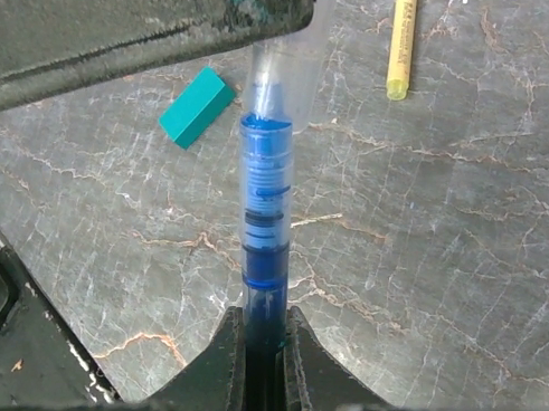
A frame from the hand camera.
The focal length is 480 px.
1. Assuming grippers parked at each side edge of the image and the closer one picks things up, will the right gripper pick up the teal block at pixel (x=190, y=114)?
No.
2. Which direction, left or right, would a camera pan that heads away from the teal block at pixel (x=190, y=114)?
Right.
